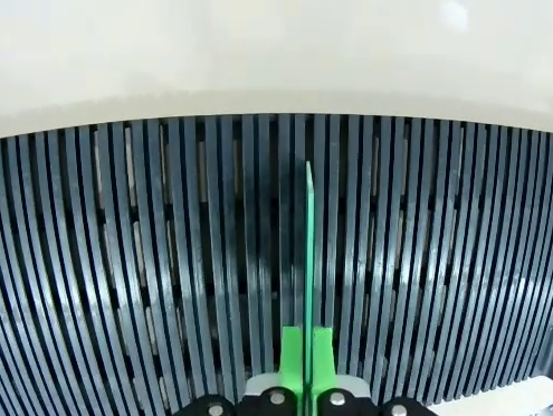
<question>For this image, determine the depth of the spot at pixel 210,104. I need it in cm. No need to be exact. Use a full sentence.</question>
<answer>The distance between the camera and the spot at pixel 210,104 comes out to 19 cm.</answer>
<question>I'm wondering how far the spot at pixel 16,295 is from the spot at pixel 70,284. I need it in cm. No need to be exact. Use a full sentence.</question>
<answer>The distance from the spot at pixel 70,284 to the spot at pixel 16,295 is 4 cm.</answer>
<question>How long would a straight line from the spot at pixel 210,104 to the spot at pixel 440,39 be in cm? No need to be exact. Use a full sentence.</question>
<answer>From the spot at pixel 210,104 to the spot at pixel 440,39 it is 13 cm.</answer>
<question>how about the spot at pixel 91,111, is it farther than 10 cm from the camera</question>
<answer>Yes.</answer>
